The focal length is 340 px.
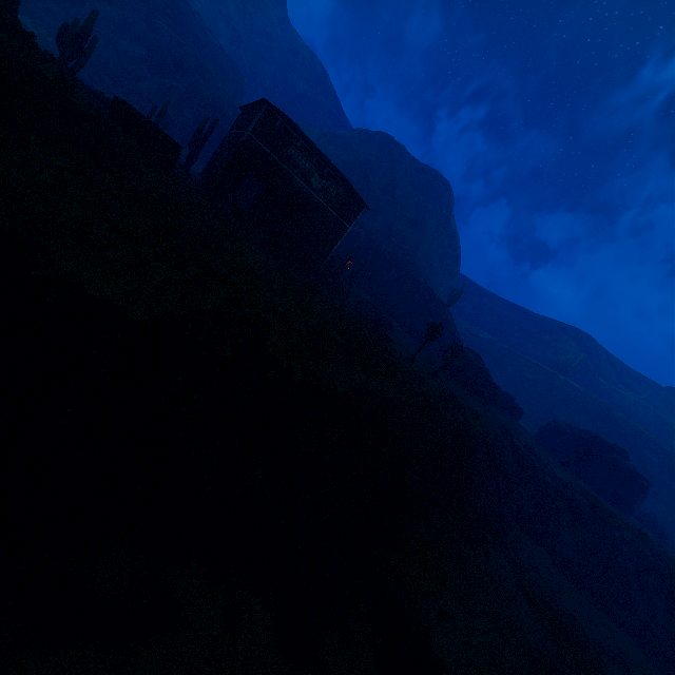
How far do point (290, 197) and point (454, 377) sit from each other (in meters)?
23.2

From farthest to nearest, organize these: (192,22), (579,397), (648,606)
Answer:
(579,397), (192,22), (648,606)

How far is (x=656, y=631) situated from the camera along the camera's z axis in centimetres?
2195

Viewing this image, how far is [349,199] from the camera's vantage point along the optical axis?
2634cm

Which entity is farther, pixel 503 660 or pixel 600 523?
pixel 600 523

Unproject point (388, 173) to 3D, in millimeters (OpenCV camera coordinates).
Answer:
(9023, -28928, 59531)

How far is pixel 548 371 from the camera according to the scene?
65.1m

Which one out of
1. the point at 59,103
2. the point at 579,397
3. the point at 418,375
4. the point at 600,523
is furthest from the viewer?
the point at 579,397

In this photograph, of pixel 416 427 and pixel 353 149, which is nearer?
pixel 416 427

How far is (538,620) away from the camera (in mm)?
15336

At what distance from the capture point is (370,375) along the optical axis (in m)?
16.6

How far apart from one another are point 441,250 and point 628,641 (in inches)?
2151

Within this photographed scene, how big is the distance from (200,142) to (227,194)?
736 centimetres

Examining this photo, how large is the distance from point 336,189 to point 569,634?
28916 mm

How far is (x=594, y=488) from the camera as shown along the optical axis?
112 feet

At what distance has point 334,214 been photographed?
26422 millimetres

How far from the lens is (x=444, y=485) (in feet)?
54.7

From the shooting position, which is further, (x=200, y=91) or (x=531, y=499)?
(x=200, y=91)

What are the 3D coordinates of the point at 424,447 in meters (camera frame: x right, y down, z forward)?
(4.23, 5.36, 16.42)

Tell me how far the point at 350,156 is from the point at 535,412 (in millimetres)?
54902

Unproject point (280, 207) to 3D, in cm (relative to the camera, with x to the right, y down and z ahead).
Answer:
(-416, -944, 2445)

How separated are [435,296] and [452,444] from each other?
95.9 ft

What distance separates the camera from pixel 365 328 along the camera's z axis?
22.2 m
